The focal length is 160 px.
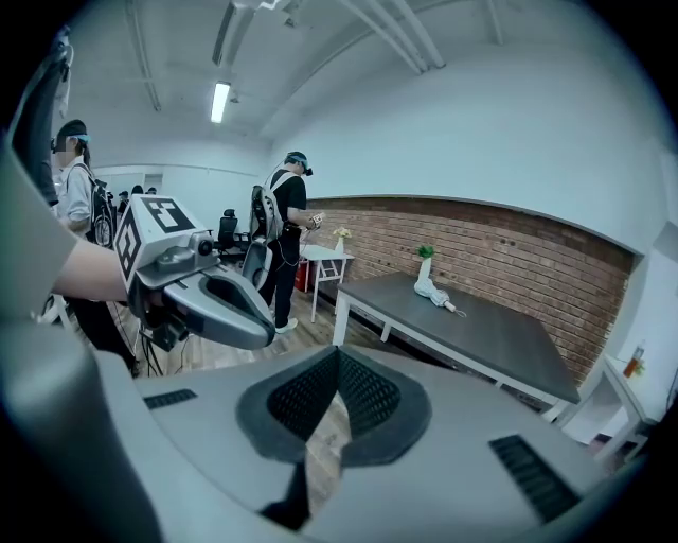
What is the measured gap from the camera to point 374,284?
1.01 meters

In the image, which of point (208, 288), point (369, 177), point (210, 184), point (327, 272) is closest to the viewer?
point (208, 288)

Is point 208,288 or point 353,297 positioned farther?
point 353,297

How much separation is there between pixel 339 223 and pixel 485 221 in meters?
1.57

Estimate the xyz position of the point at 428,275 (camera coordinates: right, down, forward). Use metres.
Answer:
(0.700, 0.044, 1.163)

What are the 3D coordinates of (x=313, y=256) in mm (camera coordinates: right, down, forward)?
(-261, -134, 1575)

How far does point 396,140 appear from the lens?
1216 mm

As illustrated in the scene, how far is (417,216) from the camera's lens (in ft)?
4.28

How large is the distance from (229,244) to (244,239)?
15.72 inches

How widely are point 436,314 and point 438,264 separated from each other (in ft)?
2.19

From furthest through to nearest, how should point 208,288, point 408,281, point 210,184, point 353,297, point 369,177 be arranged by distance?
1. point 210,184
2. point 369,177
3. point 408,281
4. point 353,297
5. point 208,288

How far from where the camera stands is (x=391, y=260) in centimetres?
153.0

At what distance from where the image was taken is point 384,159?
1.34m

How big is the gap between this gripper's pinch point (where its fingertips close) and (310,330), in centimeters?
164.0

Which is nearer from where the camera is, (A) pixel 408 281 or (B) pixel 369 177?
(A) pixel 408 281

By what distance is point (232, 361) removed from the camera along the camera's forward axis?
40.80 inches

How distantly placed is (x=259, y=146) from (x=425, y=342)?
4944mm

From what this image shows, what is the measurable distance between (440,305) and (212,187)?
4.52 m

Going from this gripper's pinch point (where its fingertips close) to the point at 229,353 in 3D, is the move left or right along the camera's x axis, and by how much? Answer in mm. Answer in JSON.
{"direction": "left", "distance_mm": 913}

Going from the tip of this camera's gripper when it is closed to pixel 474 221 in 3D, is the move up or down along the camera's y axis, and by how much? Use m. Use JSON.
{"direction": "up", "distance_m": 0.418}

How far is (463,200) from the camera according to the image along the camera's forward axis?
0.95m

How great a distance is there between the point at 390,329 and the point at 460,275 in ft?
2.74

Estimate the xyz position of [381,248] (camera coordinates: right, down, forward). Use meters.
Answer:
(0.436, -0.214, 1.603)

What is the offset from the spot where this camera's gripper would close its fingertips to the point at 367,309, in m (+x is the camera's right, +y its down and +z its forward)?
(0.145, 0.144, 0.673)

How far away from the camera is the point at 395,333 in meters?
1.49

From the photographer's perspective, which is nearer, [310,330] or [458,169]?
[458,169]

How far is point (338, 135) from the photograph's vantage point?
1.75 metres
